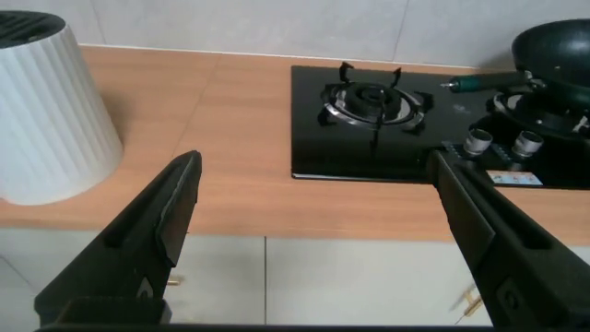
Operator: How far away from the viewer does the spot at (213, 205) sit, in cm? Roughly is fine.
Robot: 43 centimetres
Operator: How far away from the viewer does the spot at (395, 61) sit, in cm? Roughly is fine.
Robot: 86 centimetres
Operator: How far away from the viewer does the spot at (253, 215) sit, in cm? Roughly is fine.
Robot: 42 centimetres
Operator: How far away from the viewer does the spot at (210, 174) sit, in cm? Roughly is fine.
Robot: 47 centimetres
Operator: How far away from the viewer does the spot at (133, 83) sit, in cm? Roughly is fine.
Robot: 66 centimetres
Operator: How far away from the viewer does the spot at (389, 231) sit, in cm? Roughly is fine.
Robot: 42 centimetres
